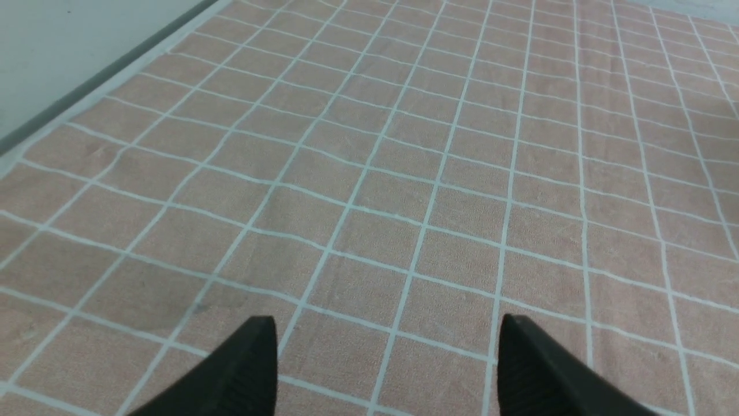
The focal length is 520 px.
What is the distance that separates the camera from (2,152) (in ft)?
1.086

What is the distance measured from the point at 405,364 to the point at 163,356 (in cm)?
10.5

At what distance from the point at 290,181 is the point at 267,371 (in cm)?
22.3

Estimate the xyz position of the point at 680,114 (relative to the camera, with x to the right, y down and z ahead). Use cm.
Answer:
(26.8, -8.7, 45.6)

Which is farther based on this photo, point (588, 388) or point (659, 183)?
point (659, 183)

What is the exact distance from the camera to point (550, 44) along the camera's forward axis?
530 millimetres

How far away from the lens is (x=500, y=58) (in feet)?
1.611

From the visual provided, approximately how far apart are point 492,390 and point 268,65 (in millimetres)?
309

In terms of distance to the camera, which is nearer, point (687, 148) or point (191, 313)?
point (191, 313)

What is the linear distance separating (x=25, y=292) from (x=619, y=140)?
0.400m

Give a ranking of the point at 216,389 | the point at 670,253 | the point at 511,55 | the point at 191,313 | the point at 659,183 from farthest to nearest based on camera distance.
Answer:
the point at 511,55 > the point at 659,183 > the point at 670,253 > the point at 191,313 > the point at 216,389

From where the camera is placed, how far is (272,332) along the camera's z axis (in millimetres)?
111

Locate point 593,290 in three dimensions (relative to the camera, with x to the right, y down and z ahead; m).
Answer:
(0.120, 0.042, 0.286)

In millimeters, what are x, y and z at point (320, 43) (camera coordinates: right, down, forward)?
(-47, -152, 465)

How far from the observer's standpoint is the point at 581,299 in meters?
0.280

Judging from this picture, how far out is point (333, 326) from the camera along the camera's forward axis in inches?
9.72

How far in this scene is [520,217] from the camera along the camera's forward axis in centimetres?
32.4

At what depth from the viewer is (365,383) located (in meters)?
0.227

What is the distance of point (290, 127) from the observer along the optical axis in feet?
1.192

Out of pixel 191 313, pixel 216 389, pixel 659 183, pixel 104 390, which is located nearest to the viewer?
pixel 216 389

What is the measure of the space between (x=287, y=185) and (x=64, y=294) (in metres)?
0.130

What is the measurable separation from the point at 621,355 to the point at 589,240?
0.265 ft

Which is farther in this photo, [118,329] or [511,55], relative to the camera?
[511,55]
